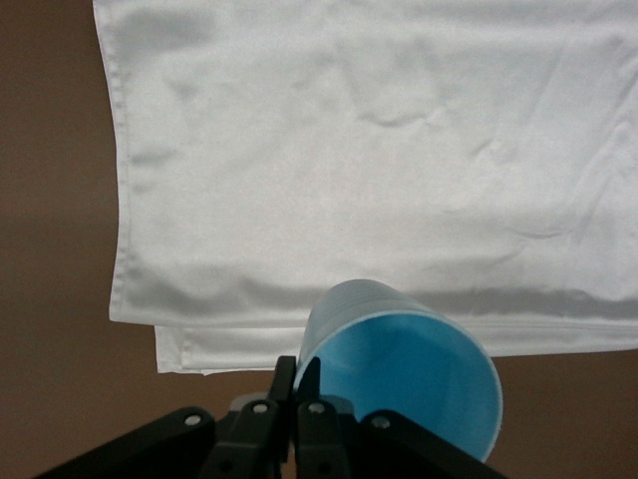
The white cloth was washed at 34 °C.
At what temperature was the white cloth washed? The white cloth was washed at 34 °C.
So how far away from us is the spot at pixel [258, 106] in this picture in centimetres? ~35.5 cm
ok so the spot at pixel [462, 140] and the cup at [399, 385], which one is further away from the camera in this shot the spot at pixel [462, 140]
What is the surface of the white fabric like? Smooth, slightly shiny, lightly wrinkled
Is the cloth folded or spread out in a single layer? Folded
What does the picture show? A black gripper holds a cup with a blue inside by its rim, near a folded white cloth on a brown surface.
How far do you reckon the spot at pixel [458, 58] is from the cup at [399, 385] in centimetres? ~30.4 cm
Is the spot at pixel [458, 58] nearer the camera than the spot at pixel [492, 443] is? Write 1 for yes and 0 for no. 0
